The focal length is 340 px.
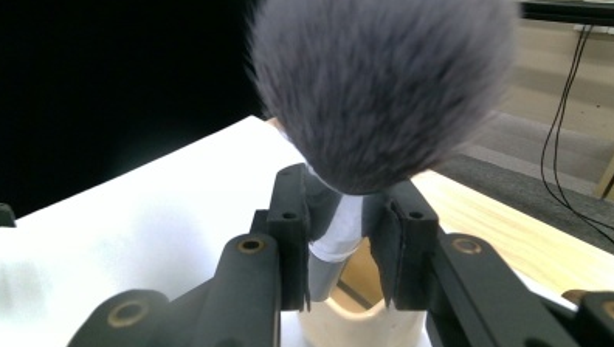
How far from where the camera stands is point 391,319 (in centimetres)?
20.2

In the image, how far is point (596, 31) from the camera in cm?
100.0

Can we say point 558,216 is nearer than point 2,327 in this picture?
No

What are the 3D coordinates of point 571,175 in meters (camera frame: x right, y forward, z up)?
(1.065, 1.344, -0.009)

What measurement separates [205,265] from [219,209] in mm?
88

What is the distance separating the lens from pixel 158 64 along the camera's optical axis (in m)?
0.86

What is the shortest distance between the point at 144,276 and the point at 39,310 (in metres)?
0.10

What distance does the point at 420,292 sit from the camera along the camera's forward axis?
0.260 feet

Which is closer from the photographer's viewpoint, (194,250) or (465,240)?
(465,240)

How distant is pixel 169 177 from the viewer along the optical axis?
1.661 ft

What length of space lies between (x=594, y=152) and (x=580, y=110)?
0.855 ft

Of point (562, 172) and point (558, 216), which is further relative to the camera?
point (562, 172)

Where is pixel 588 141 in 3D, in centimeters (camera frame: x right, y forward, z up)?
(103.4, 122.5, 11.7)

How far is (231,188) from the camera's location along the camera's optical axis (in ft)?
1.54

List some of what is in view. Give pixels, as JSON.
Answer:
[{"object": "brush", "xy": [379, 87]}]

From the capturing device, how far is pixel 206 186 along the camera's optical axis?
18.78 inches

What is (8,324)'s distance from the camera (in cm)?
33.5

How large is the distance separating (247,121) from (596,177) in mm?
1411
